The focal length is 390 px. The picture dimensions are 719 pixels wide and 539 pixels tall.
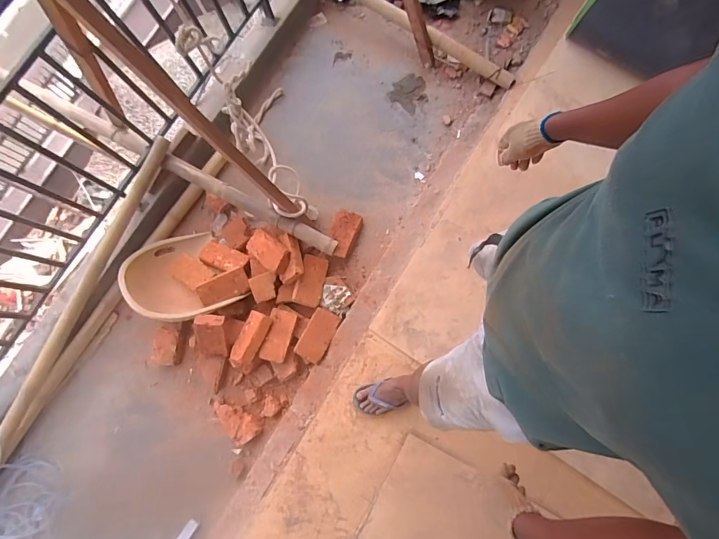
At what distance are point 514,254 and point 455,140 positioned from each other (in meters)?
1.287

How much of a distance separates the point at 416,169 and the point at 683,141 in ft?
4.762

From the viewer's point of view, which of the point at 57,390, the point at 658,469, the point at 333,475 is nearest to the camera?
the point at 658,469

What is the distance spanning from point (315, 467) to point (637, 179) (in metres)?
1.412

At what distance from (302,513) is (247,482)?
226mm

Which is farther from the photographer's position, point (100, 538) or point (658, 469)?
point (100, 538)

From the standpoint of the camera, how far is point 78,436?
1.493m

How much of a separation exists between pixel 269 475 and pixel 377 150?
4.455ft

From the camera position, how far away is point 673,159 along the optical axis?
0.808 ft

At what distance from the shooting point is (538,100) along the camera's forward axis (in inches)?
60.51

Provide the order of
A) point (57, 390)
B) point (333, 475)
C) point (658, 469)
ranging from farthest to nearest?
point (57, 390)
point (333, 475)
point (658, 469)

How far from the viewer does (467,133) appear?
163.5 centimetres

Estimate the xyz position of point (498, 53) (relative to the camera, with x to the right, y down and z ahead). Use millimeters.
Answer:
(600, -930, 1666)

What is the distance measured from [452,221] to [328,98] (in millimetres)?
812

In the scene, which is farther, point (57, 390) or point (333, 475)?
point (57, 390)

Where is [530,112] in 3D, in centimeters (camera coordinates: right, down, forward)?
(68.7, -63.2, 155.4)

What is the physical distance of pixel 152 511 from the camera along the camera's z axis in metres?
1.457

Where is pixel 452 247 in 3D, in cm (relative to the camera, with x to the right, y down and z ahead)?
(36.0, -8.6, 149.0)

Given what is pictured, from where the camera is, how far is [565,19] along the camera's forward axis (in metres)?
1.573

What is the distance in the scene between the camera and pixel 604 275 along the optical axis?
0.996ft

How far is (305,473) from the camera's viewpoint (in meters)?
1.397

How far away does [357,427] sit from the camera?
55.28 inches

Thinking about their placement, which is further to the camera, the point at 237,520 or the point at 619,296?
the point at 237,520
